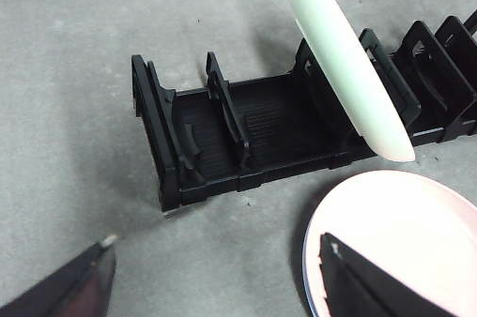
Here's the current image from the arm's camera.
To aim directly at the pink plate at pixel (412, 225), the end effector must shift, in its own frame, down.
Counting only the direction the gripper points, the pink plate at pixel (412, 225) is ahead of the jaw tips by 25.4 cm.
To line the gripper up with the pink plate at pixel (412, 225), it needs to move 18.5 cm right.
